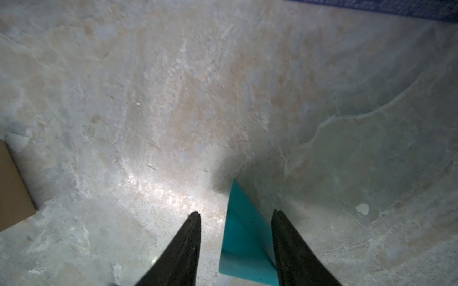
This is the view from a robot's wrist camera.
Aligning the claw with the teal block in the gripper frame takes 0.7 cm right and 0.3 cm down.
